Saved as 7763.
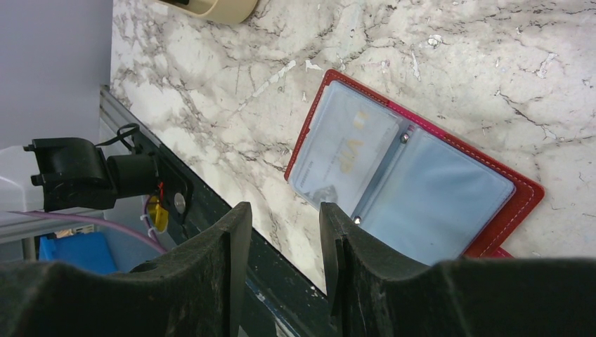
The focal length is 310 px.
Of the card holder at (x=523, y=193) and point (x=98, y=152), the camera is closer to the card holder at (x=523, y=193).
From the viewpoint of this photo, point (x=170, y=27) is 400 millimeters away.
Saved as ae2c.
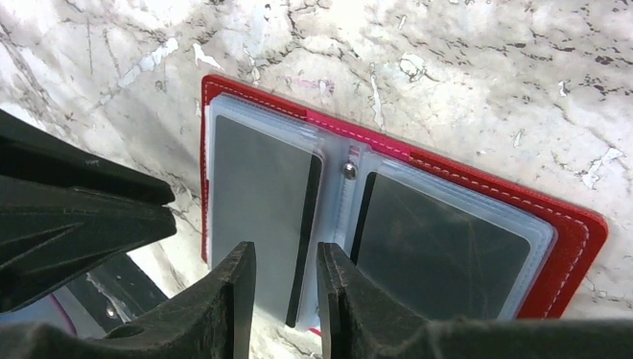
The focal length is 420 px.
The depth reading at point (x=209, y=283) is 100 millimeters.
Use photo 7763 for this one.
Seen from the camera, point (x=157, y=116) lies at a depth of 457 millimeters.
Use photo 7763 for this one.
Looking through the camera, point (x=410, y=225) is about 196 millimeters away.
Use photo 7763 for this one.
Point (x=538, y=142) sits 155 millimeters from the camera.
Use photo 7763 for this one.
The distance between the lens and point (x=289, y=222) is 287 millimeters.
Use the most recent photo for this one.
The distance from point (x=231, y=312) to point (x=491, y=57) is 96 millimeters.
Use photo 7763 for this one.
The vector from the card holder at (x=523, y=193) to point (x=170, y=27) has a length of 427 millimeters.
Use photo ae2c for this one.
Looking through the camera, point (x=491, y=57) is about 117 millimeters away.
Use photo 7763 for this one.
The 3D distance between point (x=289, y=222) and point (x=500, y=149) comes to 181 millimeters.
